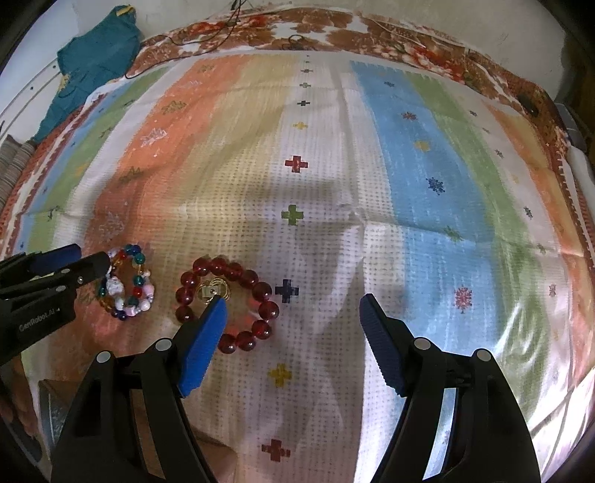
Q1. Quick one: the surface at <123, 261> or the surface at <367, 162>, which is farther out from the camera? Return JSON.
A1. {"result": "surface at <367, 162>"}

Q2. So how far away from us is the surface at <167, 75> in this picture? Give it in millimetres. Return JSON.
A2. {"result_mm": 309}

Q3. What distance is the surface at <176, 115> from the camera at? Give it in millimetres. Return JSON.
A3. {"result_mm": 243}

Q4. Quick one: depth of the surface at <140, 256>? Give it in millimetres. Return JSON.
A4. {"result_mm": 150}

Q5. What's the camera's distance to the surface at <454, 178>? Give it in millimetres. Return JSON.
A5. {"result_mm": 198}

